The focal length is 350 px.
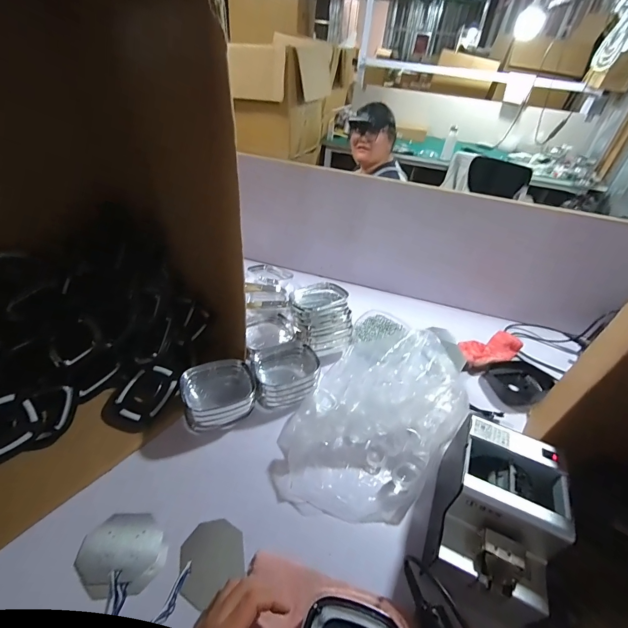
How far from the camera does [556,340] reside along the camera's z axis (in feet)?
2.668

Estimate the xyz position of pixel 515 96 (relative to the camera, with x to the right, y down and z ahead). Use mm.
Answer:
(1256, -1352, 2152)

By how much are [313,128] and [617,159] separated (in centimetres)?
161.7

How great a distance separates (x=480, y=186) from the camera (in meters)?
1.936

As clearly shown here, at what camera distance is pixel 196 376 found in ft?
1.946

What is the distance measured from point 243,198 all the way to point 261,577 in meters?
0.774

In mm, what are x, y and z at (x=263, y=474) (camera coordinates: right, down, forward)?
(-79, 253, 544)

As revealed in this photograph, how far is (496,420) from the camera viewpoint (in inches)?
25.86

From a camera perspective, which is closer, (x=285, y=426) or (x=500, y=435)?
(x=500, y=435)

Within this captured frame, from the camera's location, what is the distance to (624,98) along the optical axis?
1884 mm

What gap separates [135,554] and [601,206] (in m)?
2.415

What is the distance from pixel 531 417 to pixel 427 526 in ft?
0.993

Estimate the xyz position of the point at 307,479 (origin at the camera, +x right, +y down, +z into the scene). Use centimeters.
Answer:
(-1.0, 25.6, 53.6)

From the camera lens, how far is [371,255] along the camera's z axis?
0.929 meters

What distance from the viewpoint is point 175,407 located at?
23.40 inches

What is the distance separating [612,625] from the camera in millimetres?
426

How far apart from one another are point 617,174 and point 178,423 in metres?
2.335

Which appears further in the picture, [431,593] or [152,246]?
[152,246]

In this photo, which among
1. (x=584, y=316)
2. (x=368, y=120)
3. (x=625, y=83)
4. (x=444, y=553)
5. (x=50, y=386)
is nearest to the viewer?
(x=444, y=553)

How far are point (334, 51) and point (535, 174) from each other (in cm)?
135.8

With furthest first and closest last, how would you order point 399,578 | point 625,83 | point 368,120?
point 625,83
point 368,120
point 399,578

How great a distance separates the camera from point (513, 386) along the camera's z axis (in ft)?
2.335

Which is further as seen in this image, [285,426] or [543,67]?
[543,67]
